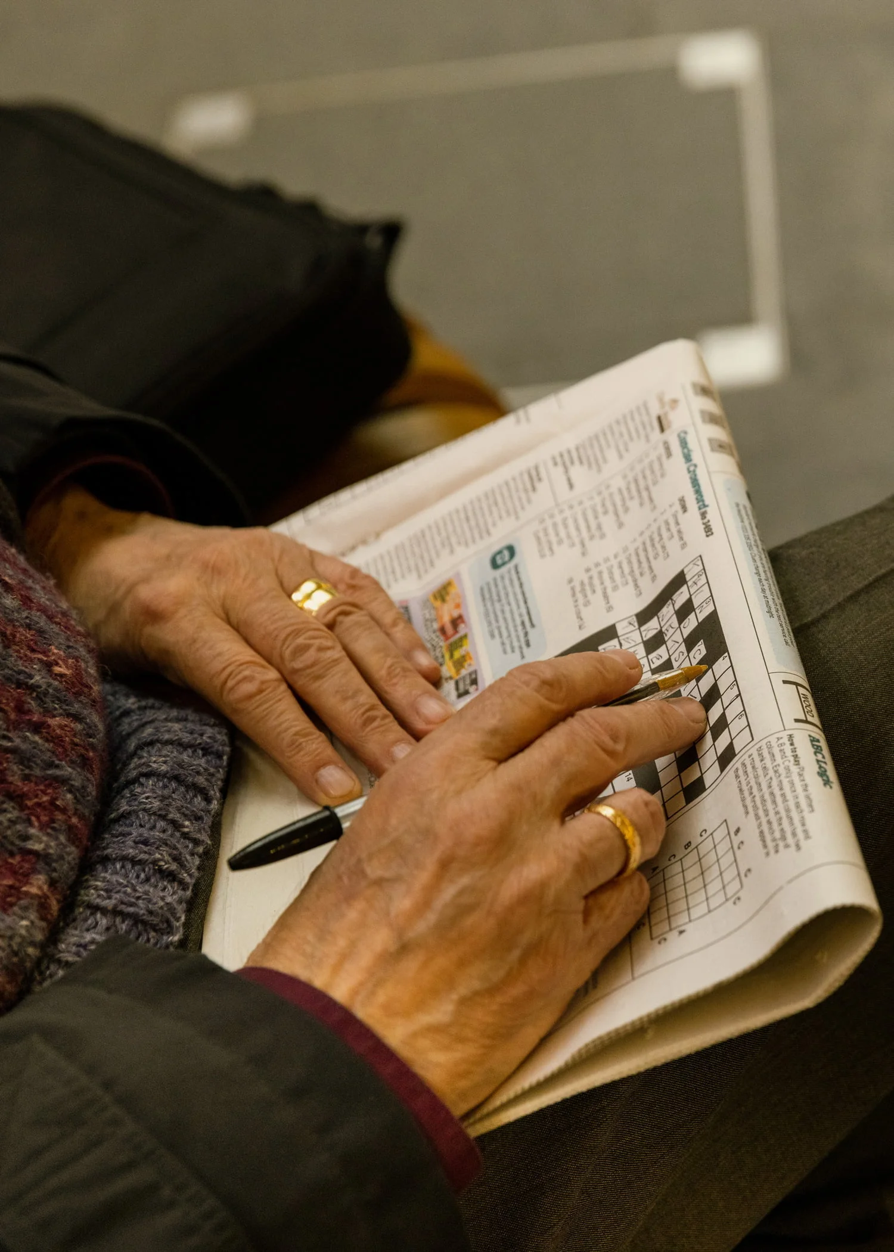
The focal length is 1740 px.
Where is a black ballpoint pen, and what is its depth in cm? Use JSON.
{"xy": [347, 811], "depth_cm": 51.7}
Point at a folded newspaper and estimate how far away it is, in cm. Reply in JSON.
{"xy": [674, 598], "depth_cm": 53.7}
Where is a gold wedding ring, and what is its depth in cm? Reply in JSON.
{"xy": [625, 835], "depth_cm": 47.4}
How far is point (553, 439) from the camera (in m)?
0.61
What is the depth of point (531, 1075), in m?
0.47
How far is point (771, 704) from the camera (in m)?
0.48
